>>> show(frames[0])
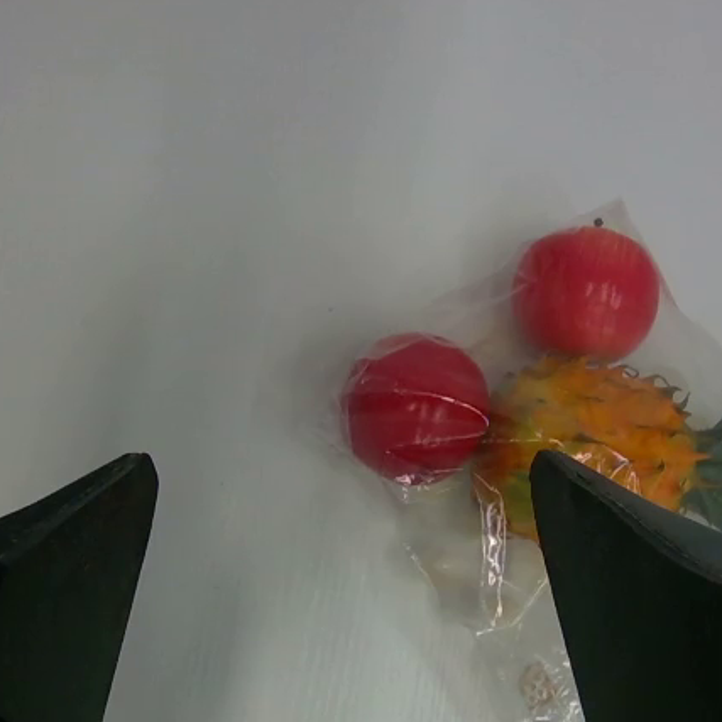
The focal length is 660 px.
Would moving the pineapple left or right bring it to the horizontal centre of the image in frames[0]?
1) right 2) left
2
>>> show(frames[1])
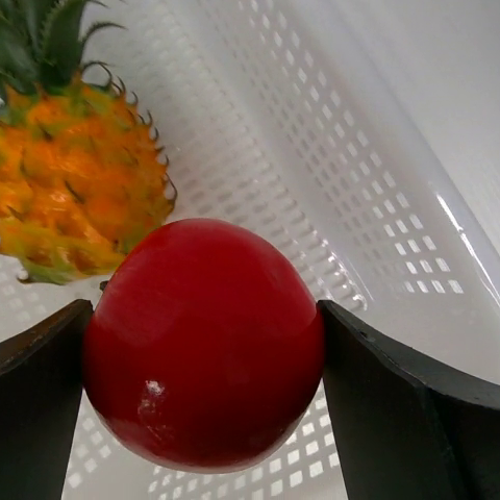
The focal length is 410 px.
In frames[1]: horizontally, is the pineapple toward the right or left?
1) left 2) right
1
